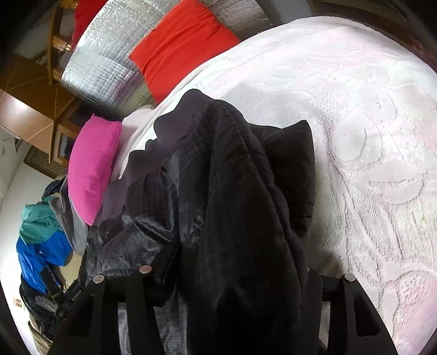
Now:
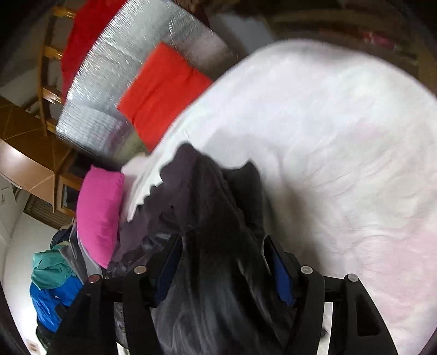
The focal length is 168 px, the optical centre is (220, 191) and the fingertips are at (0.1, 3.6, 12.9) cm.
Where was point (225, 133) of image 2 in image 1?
[250, 89]
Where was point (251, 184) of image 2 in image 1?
[304, 152]
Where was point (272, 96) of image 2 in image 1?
[318, 59]
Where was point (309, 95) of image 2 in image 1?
[366, 68]
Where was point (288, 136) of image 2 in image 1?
[338, 103]
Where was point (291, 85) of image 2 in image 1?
[342, 53]
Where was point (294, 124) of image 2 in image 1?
[346, 92]
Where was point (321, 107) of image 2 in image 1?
[380, 85]
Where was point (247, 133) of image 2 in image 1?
[280, 92]
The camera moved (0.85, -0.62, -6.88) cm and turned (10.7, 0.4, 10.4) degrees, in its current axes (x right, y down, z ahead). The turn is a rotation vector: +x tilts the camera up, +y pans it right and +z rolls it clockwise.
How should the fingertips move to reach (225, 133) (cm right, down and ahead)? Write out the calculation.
Match in image 1: (250, 89)
Lens distortion: too large to triangulate
Depth by eye ≈ 30.0 cm
Right of the camera ≈ 0.9 cm
Down from the camera ≈ -10.8 cm
From the fingertips = (right, down, depth) - fingertips = (0.9, -10.8, 30.0) - (0.1, 3.6, 12.9) = (0.8, -14.4, 17.1) cm
Between the fingers? no
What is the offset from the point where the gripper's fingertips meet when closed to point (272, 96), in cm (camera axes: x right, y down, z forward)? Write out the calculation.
Match in image 1: (318, 59)
Lens distortion: too large to triangulate
Depth by eye ≈ 25.0 cm
Right of the camera ≈ 9.1 cm
Down from the camera ≈ -16.6 cm
From the fingertips = (right, down, depth) - fingertips = (9.1, -16.6, 25.0) - (0.1, 3.6, 12.9) = (9.0, -20.2, 12.1) cm
Between the fingers? no
